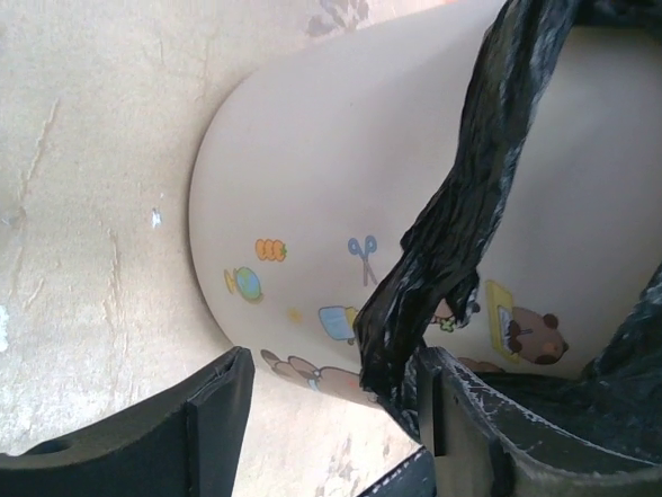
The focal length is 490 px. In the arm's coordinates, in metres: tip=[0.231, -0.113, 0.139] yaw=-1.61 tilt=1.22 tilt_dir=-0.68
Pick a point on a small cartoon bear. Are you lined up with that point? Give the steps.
Small cartoon bear: at (536, 343)
Where the gripper would land, going straight down: (99, 332)
Error right in the picture ~ 0.035 m
Error up in the picture ~ 0.004 m
Picture right, in the arm's axes = (cos(yaw), sin(yaw)) = (cos(-1.61), sin(-1.61)) = (-0.039, -0.999)
Picture up, in the arm's axes = (-sin(yaw), cos(yaw)) = (0.999, -0.039)
Move = error right * picture right + error up * picture up = 0.035 * (-0.039, -0.999) + 0.004 * (0.999, -0.039) = (0.003, -0.035) m
Goal = tip + move = (0.231, -0.113) + (0.003, -0.035) = (0.234, -0.148) m
Distance to move = sqrt(0.003**2 + (-0.035)**2) = 0.035 m
Lined up (within 0.02 m)? 0.035 >= 0.02, so no
